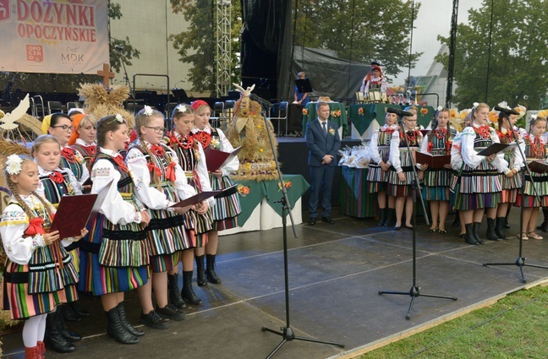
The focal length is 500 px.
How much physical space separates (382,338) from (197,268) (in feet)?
6.48

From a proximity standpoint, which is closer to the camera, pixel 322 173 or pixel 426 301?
pixel 426 301

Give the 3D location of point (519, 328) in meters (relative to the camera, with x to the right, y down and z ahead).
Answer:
(1.80, 1.09, 3.64)

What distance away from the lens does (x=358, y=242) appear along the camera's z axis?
6.31 meters

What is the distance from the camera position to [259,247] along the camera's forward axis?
20.0ft

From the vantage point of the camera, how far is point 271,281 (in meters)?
4.75

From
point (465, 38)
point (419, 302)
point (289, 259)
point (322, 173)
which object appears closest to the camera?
point (419, 302)

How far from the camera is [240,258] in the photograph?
564 centimetres

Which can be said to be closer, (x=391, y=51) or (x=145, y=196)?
(x=145, y=196)

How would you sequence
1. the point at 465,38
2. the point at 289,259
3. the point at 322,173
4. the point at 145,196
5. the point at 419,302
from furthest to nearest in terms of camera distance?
1. the point at 465,38
2. the point at 322,173
3. the point at 289,259
4. the point at 419,302
5. the point at 145,196

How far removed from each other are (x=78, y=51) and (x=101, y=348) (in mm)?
11199

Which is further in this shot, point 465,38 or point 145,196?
point 465,38

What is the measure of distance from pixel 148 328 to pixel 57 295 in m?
0.90

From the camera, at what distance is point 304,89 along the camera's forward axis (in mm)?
12286

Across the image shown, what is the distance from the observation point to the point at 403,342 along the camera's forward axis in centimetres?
341

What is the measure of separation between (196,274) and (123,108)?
179 cm

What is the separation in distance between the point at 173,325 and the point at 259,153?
331 centimetres

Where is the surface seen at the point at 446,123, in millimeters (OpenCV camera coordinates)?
(2266, -734, 6589)

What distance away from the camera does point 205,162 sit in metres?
4.16

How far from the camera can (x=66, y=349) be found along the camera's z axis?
3.24 m

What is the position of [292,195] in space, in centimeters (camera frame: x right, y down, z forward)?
(26, 23, 715)

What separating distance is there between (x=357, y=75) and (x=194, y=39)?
16.4 feet

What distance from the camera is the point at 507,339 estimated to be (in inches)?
136
